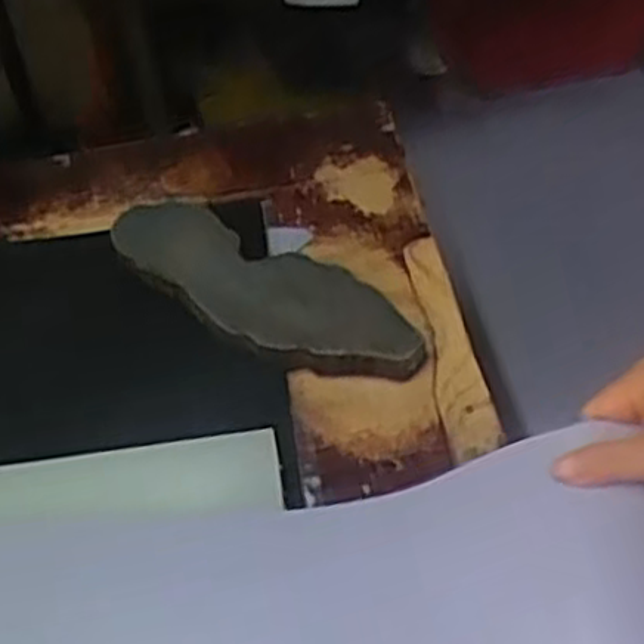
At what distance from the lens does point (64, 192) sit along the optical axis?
0.896 meters

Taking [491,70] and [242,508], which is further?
[491,70]

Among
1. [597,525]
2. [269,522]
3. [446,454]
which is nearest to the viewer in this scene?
[597,525]

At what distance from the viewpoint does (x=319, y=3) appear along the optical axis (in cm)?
159.5

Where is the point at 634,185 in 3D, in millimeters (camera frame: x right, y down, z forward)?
(480, -208, 1625)

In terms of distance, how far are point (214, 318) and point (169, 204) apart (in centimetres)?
15.5

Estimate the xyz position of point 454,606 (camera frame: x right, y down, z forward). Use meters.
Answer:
(0.067, 0.144, 0.508)

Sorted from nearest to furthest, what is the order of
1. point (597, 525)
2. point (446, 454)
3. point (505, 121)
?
point (597, 525) < point (446, 454) < point (505, 121)

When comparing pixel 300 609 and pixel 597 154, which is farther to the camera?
pixel 597 154

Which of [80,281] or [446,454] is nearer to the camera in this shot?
[446,454]

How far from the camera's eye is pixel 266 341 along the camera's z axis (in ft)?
2.339

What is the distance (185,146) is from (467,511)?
1.684 feet

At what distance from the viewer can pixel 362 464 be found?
0.652m

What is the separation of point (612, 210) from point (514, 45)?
1.036 feet

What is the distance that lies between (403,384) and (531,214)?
1.003 meters

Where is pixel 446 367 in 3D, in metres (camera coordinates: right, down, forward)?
(0.085, 0.031, 0.698)

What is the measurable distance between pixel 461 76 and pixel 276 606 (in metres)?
1.322

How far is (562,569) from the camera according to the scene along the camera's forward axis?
19.86 inches

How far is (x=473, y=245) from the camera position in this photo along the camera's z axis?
1644 millimetres

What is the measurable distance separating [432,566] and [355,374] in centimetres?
21.1

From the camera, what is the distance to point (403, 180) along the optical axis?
2.857 ft

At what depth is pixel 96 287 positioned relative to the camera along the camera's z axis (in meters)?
0.795

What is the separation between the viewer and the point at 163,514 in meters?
0.594
